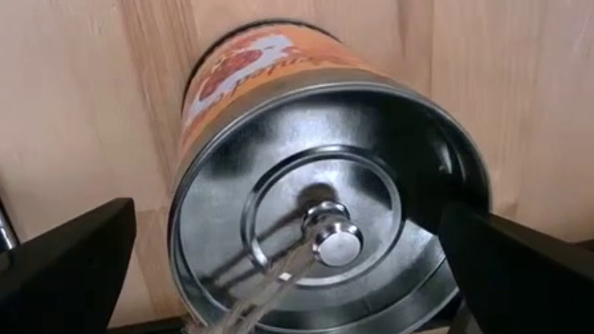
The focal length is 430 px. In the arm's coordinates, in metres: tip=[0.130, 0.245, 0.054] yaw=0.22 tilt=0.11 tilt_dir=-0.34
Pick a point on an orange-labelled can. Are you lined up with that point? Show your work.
Orange-labelled can: pixel (321, 195)
Where the gripper would land: (294, 217)
Error right in the image ≈ 0.005 m
Error up in the image ≈ 0.009 m
Image right, in the arm's axes = (cos(yaw), sin(yaw)) = (cos(0.22), sin(0.22)) = (0.976, 0.218)
Image up, in the arm's axes = (-sin(yaw), cos(yaw)) = (-0.218, 0.976)
Move = error right × image right + error up × image up = 0.005 × (0.976, 0.218) + 0.009 × (-0.218, 0.976) = (0.003, 0.010) m
Target = tip + move = (0.130, 0.245) + (0.003, 0.010) = (0.133, 0.255) m
Length of the move = √(0.003² + 0.010²) = 0.010 m
Lined up (within 0.02 m)? 0.010 < 0.02, so yes
